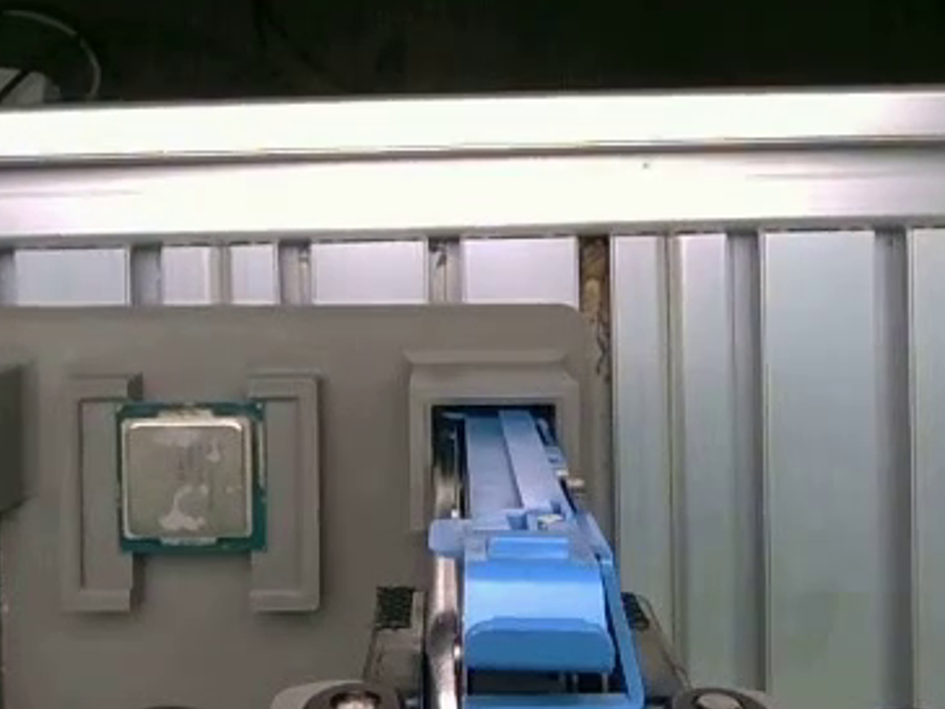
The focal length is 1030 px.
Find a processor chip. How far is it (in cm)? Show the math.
Position in the image: (190, 492)
Opposite edges: (190, 406), (190, 549)
Size in the image = 549 − 406 = 143 px
Real size ≈ 3.6 cm
Distance from the camera = focal length × real size ÷ size in the image = 1030 × 3.6 ÷ 143 = 25.9 cm
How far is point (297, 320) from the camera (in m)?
0.268
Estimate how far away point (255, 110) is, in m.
0.274
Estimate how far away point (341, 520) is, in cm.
26.6
